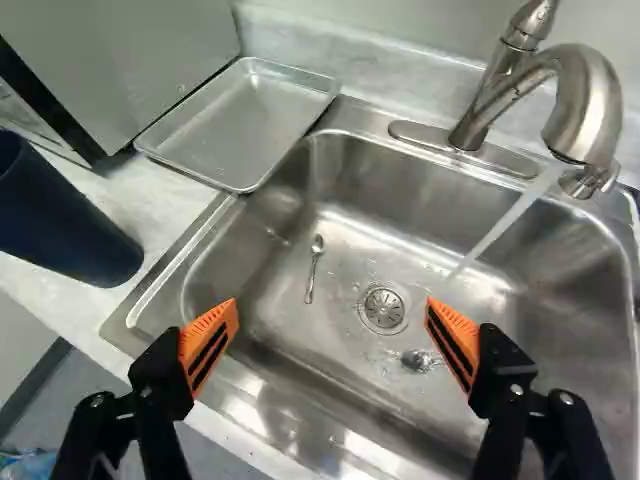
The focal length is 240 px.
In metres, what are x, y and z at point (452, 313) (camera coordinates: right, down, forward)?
(0.078, 0.040, 0.151)

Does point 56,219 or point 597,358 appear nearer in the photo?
point 56,219

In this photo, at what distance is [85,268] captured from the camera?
0.24 m

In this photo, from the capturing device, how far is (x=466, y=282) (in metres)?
0.51

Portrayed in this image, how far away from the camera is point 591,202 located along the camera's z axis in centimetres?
37.0

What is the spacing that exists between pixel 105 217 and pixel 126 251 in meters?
0.04

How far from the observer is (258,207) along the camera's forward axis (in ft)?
1.24

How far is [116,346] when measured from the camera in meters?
0.26

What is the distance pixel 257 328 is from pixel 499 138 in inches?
22.69

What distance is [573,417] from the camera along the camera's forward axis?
0.09 meters

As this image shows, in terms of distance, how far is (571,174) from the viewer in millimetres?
375

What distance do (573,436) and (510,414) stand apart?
0.068 ft

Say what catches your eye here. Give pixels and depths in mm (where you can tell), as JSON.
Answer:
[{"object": "sink", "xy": [300, 374]}, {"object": "faucet", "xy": [585, 105], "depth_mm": 166}, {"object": "small spoon", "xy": [312, 268], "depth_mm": 536}, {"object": "shallow metal tray", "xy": [246, 120], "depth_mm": 436}, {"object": "dark blue cup", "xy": [64, 220], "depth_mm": 205}]

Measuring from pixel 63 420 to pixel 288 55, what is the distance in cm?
143.1

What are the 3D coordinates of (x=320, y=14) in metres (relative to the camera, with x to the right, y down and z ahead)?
(-0.017, -0.434, 0.431)

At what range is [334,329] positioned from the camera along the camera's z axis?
48.2 cm

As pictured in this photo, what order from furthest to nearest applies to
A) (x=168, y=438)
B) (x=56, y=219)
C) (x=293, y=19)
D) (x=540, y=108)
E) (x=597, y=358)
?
(x=293, y=19), (x=540, y=108), (x=597, y=358), (x=56, y=219), (x=168, y=438)

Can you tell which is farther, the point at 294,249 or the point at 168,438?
the point at 294,249
